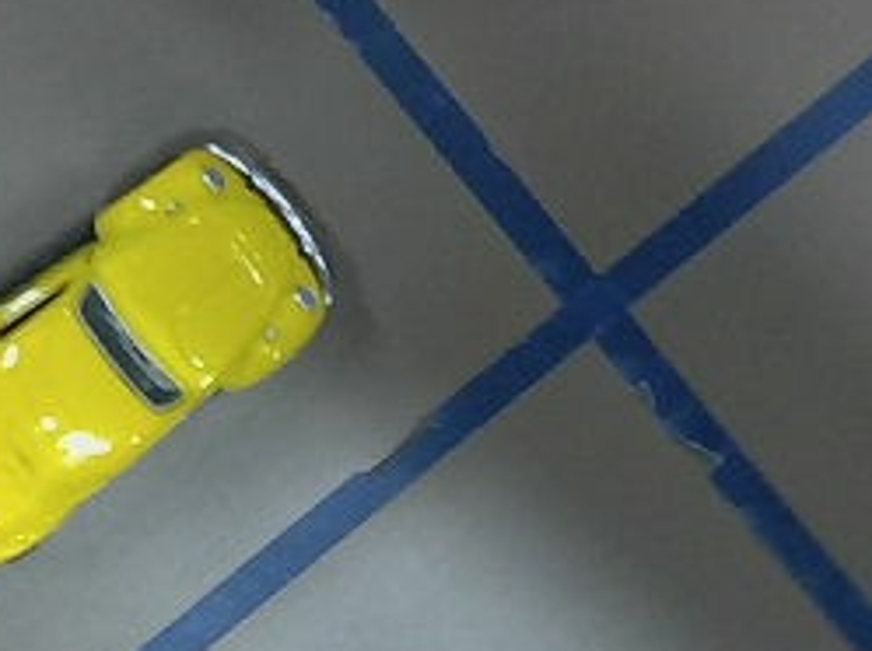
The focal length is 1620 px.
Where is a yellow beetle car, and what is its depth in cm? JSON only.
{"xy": [197, 288], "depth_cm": 32.9}
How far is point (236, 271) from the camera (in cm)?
33.2
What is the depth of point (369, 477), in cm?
36.9
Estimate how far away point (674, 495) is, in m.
0.370
